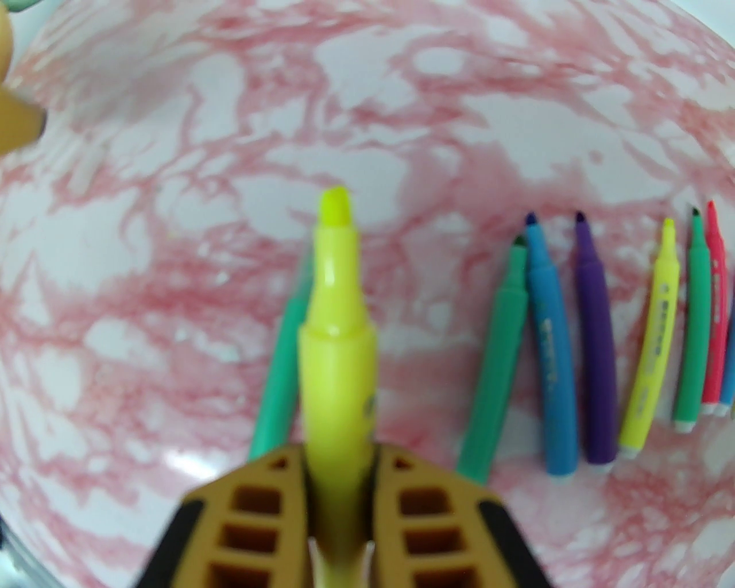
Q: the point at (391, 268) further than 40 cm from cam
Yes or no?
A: no
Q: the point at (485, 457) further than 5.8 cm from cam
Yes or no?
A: yes
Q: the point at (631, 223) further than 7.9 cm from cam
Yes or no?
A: yes
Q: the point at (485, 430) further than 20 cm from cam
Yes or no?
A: no
